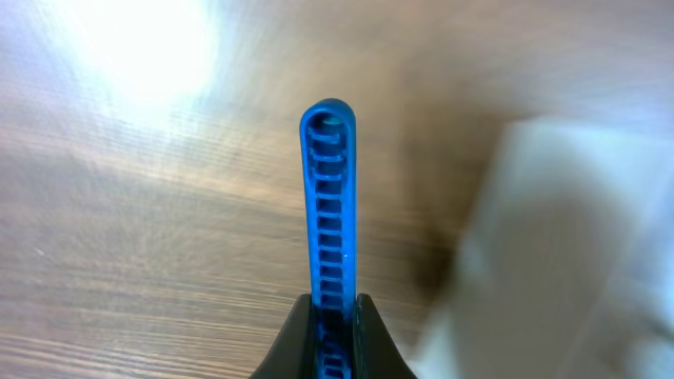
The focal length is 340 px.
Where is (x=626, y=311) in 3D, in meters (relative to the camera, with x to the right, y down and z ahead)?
(0.212, 0.089, 0.249)

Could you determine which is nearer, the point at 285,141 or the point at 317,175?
the point at 317,175

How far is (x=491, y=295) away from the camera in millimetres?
235

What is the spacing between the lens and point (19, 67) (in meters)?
0.17

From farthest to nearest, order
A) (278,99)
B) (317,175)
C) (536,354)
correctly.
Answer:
1. (536,354)
2. (278,99)
3. (317,175)

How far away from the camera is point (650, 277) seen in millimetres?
242

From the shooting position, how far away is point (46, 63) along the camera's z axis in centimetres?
17.3

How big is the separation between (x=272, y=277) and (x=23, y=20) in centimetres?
18.6

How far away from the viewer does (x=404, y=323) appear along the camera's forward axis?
0.24 metres

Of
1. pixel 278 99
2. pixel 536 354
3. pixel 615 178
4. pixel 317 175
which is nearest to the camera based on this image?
pixel 317 175

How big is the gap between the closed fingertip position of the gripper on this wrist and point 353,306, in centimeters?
1.2

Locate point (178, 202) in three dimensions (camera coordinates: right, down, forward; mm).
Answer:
(-93, 7, 199)

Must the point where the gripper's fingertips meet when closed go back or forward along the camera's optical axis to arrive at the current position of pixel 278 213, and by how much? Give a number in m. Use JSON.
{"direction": "forward", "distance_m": 0.111}

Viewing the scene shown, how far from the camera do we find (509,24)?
0.19 metres

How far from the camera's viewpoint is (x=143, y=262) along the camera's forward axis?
209mm

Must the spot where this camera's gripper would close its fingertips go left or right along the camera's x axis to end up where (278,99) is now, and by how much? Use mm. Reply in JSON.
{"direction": "left", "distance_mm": 32}

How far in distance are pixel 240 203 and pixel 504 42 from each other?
176 millimetres

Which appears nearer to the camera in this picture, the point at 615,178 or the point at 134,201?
the point at 134,201

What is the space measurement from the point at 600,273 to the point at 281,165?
23.1cm

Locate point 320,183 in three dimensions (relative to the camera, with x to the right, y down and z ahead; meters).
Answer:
(-0.004, -0.002, 0.078)

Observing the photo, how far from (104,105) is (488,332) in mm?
282

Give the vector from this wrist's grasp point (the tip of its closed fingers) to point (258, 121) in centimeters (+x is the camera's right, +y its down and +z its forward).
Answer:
(-4.3, -7.2, 9.5)

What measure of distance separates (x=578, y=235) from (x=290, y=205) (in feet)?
0.63

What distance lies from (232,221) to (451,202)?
0.14 metres

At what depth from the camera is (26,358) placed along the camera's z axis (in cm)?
22.1

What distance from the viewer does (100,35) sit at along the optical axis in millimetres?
172
